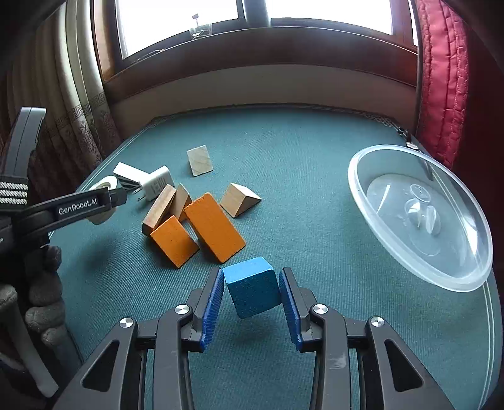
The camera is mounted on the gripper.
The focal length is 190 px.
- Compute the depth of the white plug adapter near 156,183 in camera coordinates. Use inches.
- Approximately 9.1 in
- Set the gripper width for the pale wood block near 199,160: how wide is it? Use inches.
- Approximately 1.3 in
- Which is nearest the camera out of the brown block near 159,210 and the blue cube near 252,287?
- The blue cube
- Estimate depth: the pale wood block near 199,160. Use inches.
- Approximately 10.4 in
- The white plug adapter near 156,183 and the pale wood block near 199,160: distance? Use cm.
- Approximately 7.2 cm
